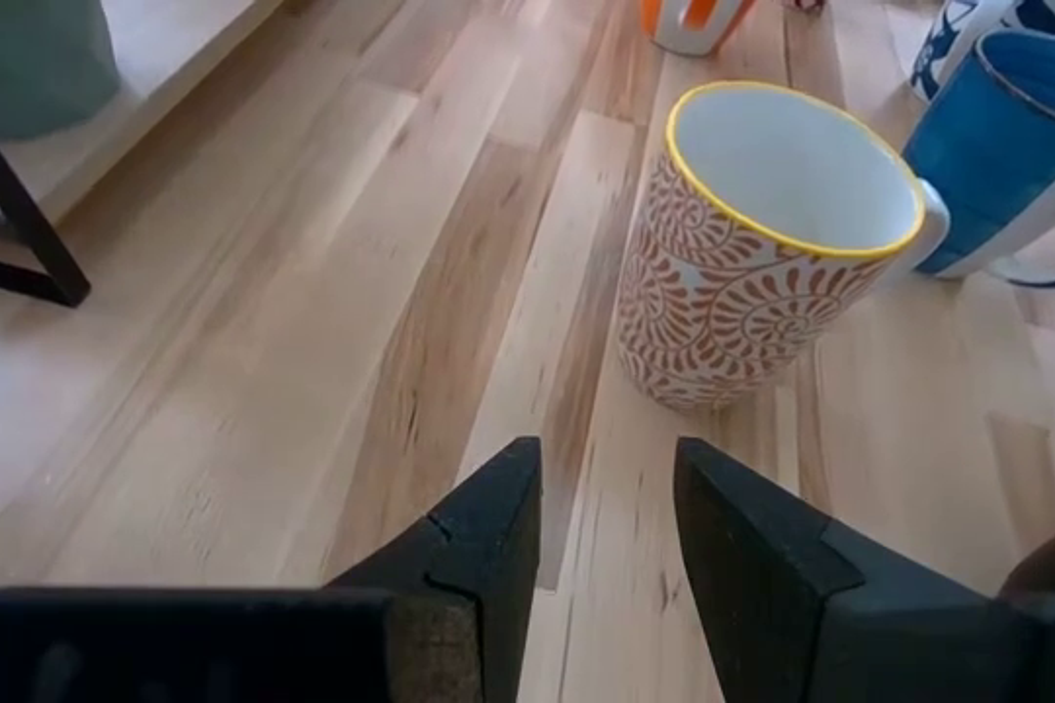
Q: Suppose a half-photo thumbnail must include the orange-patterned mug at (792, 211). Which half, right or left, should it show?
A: right
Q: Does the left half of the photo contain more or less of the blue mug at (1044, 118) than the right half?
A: less
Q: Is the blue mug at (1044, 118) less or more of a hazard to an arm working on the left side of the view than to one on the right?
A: less
